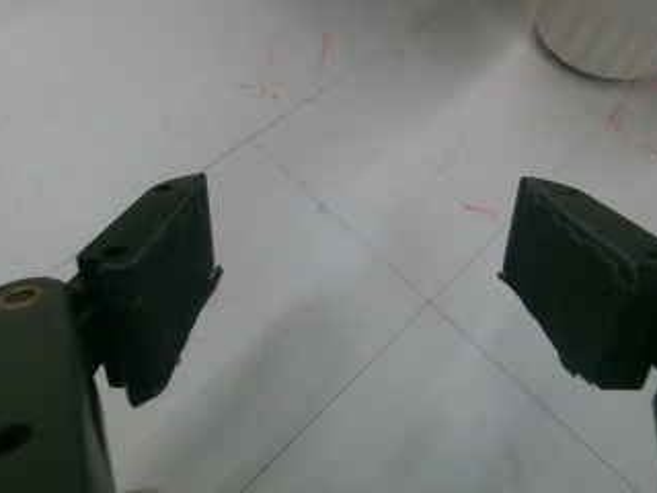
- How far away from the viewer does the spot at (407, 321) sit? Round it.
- approximately 14 cm
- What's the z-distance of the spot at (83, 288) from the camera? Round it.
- approximately 8 cm
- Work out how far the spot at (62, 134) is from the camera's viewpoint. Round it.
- approximately 17 cm
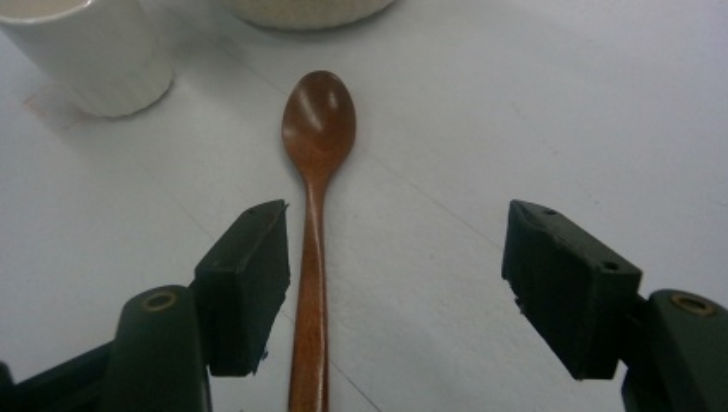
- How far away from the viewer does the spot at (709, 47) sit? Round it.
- approximately 25 cm
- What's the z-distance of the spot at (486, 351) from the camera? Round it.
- approximately 16 cm
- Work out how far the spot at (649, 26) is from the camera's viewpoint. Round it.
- approximately 26 cm
